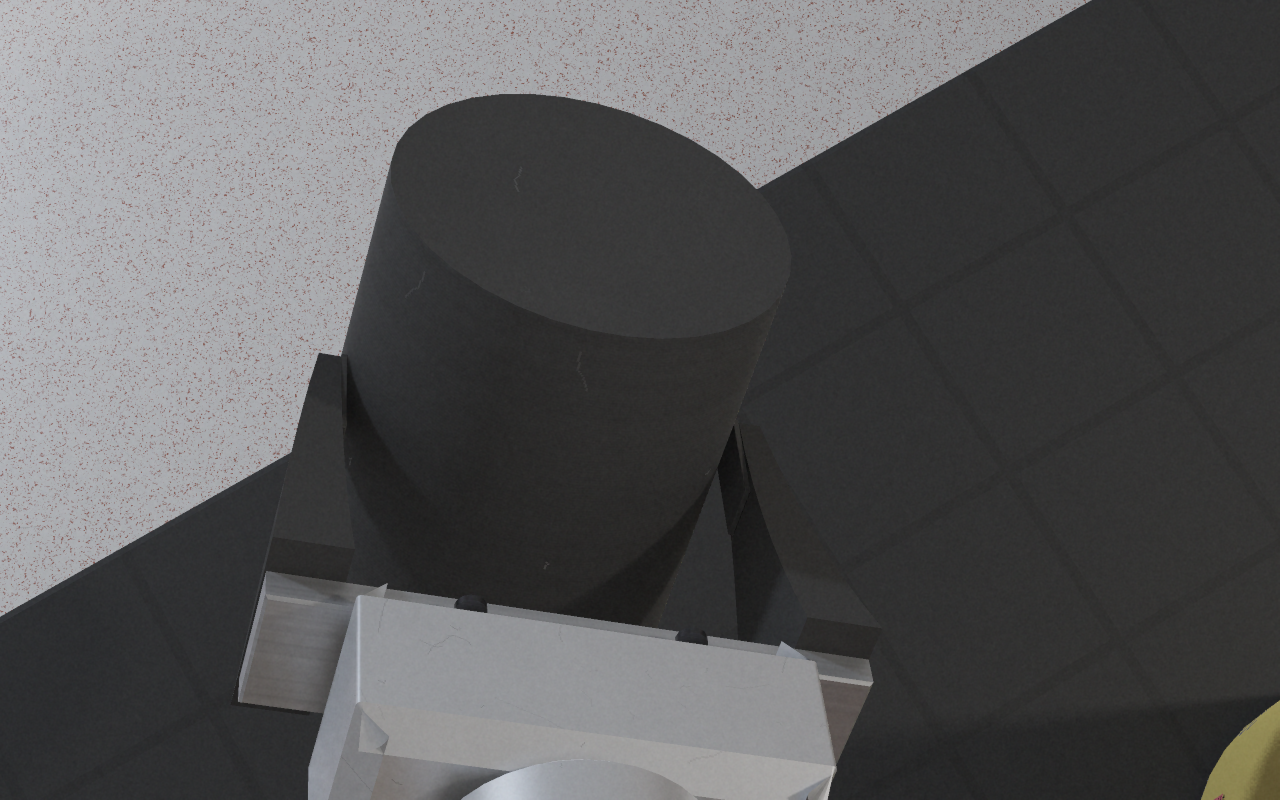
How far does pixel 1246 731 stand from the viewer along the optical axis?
0.55 metres

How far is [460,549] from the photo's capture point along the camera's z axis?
0.43 m

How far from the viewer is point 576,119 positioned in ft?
1.49

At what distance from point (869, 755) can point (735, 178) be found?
0.17m

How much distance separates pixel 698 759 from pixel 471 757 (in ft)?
0.11

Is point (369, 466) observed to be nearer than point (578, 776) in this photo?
No

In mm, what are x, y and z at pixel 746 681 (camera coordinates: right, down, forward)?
(16, 41, 384)

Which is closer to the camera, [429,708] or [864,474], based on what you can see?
[429,708]

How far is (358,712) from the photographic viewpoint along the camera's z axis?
1.180ft

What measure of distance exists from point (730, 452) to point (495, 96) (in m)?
0.07

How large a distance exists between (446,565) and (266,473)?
160 mm

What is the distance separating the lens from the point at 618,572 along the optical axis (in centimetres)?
44.2

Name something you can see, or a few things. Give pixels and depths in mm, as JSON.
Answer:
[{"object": "mug", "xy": [550, 354], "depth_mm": 408}]

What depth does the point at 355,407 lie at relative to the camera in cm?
43.8

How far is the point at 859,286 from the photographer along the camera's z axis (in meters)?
0.60

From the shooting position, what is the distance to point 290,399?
1333mm

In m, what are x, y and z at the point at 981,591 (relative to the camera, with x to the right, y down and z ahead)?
(0.075, 0.042, 0.579)

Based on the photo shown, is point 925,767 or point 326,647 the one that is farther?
point 925,767
